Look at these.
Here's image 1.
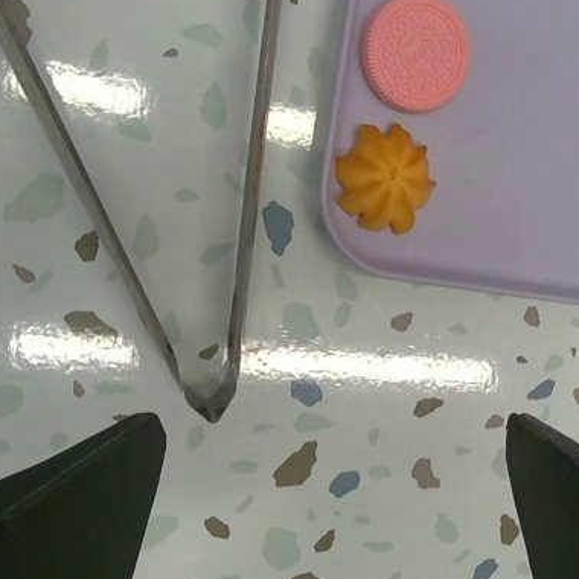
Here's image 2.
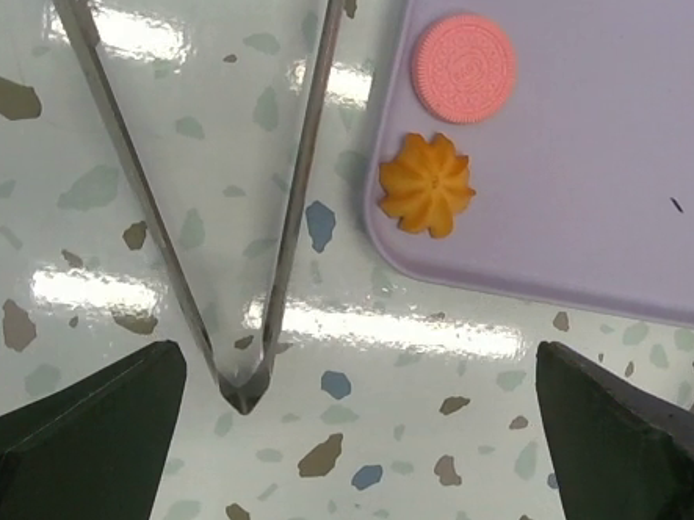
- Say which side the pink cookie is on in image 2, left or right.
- right
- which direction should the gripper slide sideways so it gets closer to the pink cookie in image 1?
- right
